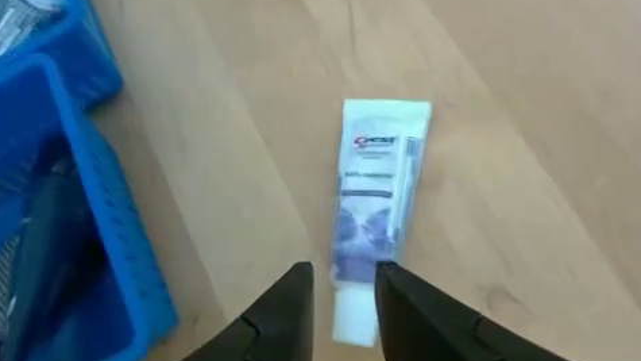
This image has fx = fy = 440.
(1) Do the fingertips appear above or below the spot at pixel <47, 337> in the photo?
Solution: Above.
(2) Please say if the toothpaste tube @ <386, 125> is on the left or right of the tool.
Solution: Right.
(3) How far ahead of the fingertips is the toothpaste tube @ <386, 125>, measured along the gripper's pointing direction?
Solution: 84 mm.
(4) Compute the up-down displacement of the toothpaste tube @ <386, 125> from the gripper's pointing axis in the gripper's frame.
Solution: Up: 23 mm.
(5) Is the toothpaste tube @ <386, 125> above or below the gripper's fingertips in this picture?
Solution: Above.
